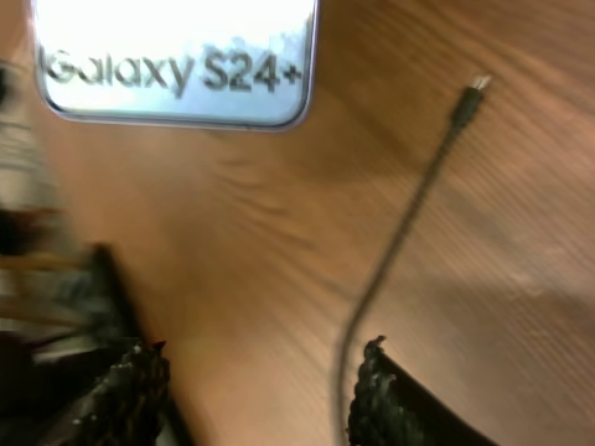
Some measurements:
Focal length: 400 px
> Determine whether the surface at (568, 387) is positioned farther from the camera than the surface at (299, 269).
nope
> Find the distance between the surface at (156, 398) and the camera.
0.085 metres
> Give the 3D distance separating the surface at (517, 351) and the surface at (247, 140).
0.237 metres
